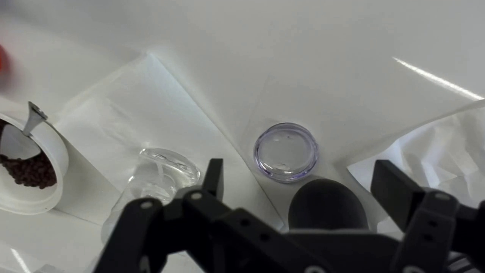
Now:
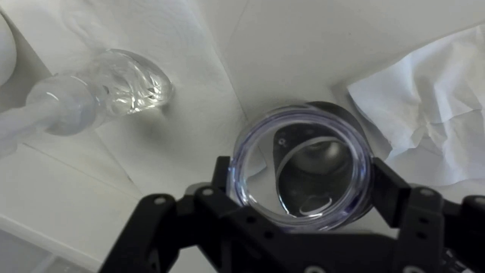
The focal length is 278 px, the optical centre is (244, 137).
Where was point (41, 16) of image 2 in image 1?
[86, 128]
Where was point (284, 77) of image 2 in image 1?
[292, 160]
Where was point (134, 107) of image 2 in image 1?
hidden
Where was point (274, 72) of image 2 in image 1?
[283, 157]
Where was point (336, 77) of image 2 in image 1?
[337, 157]
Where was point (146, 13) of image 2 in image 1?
[172, 122]
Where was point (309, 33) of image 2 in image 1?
[310, 127]
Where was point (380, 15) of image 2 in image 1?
[369, 111]
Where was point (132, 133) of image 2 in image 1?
hidden
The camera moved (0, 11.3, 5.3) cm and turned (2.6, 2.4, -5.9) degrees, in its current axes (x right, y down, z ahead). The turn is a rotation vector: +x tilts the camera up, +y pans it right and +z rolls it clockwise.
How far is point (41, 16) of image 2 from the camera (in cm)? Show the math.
Match in image 1: (86, 128)
Lens distortion: small
Without the rotation = (86, 128) rotated by (-2.6, -2.4, 5.9) degrees = (72, 123)
Disparity in y = 123 - 16 = 107 px
Pixels from centre = 123 - 137 = -14 px
Depth = (focal length × move down - pixels from centre × move ahead) / disparity = (278 × 11.3 - (-14) × 5.3) / 107 = (3141.4 - (-74.2)) / 107 = 3215.6 / 107 = 30.1 cm
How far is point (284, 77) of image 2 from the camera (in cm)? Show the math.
Match in image 1: (292, 160)
Lens distortion: small
Without the rotation = (292, 160) rotated by (-2.6, -2.4, 5.9) degrees = (277, 177)
Disparity in y = 177 - 77 = 100 px
Pixels from centre = 177 - 137 = 40 px
Depth = (focal length × move down - pixels from centre × move ahead) / disparity = (278 × 11.3 - 40 × 5.3) / 100 = (3141.4 - 212) / 100 = 2929.4 / 100 = 29.3 cm
